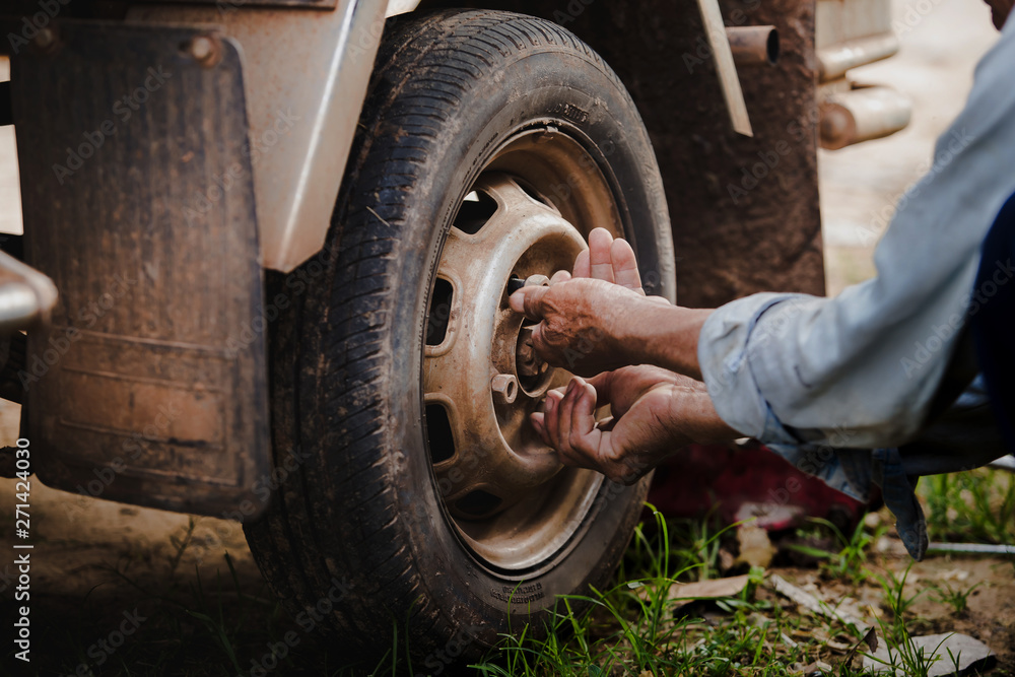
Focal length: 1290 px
real length of the mud flap seen at [145, 269]: 35.6 cm.
camera-to-steel wheel rim seen at [489, 337] distance: 114.3 cm.
camera depth of the mud flap seen at [145, 269]: 94.5 cm.
the steel wheel rim seen at [489, 337] real-world length: 41.2 cm.
